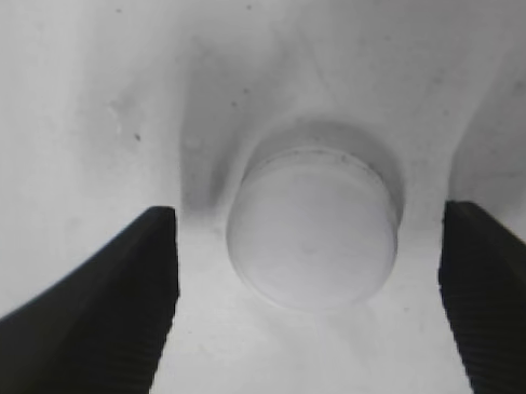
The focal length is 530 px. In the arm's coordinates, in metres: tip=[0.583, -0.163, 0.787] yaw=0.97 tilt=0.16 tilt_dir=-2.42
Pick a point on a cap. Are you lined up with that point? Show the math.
Cap: pixel (311, 233)
Where the gripper would land: (310, 243)
Offset right in the image ≈ 0.000 m
Offset up in the image ≈ 0.005 m
Image right, in the arm's axes = (cos(yaw), sin(yaw)) = (cos(0.97), sin(0.97)) = (0.565, 0.825)
Image up, in the arm's axes = (-sin(yaw), cos(yaw)) = (-0.825, 0.565)
Move = offset right × image right + offset up × image up = 0.000 × (0.565, 0.825) + 0.005 × (-0.825, 0.565) = (-0.004, 0.003) m
Goal = tip + move = (0.583, -0.163) + (-0.004, 0.003) = (0.579, -0.160) m
Length of the move = √((-0.004)² + 0.003²) = 0.005 m
Lined up (within 0.02 m)? 0.005 < 0.02, so yes
